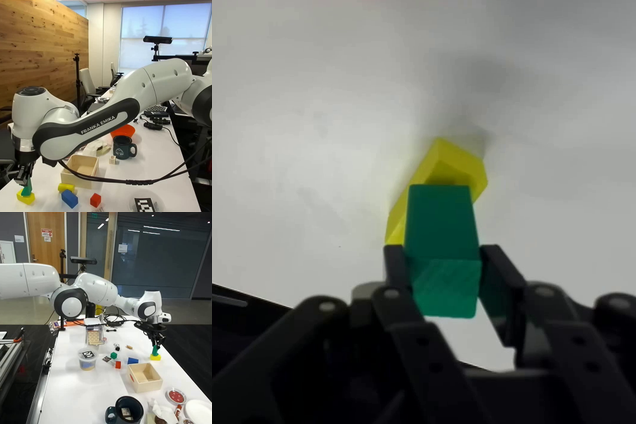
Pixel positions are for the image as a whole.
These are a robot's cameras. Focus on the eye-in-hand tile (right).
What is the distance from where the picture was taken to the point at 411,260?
0.167 meters

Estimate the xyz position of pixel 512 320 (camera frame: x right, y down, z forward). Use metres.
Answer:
(0.027, 0.034, 0.140)

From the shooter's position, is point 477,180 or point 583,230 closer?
point 477,180

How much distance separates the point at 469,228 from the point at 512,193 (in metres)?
0.084

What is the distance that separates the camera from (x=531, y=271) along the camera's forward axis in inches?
11.42

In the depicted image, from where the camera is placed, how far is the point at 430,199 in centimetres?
20.3

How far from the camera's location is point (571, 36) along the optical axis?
215 mm

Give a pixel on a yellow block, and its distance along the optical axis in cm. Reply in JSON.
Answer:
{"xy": [454, 162], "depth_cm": 22.4}

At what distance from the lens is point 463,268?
0.552ft

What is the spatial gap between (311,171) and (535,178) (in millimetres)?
127

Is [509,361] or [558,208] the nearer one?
[558,208]

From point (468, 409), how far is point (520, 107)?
0.604ft

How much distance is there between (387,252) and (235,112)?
137 mm

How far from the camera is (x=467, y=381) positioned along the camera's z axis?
85 millimetres

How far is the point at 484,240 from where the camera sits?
277 mm

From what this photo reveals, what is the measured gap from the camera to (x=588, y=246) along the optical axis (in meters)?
0.280

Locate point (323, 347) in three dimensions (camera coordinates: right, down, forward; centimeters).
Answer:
(-2.5, 3.4, 10.7)

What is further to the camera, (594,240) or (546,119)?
(594,240)

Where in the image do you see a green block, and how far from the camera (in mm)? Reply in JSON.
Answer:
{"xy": [441, 220], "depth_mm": 189}
